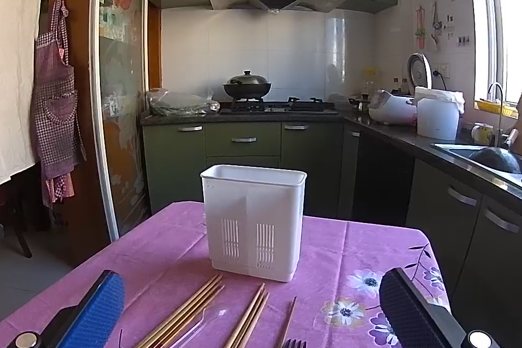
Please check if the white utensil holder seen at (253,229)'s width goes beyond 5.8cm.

yes

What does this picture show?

A kitchen with dark green cabinets is seen from behind a table with a pink floral cloth, where a white plastic container stands near some chopsticks and between two blue and black gripper fingers.

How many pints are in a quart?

There are two pints in a quart.

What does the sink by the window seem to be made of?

Stainless steel

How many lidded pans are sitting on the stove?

There is one lidded pan on the stove.

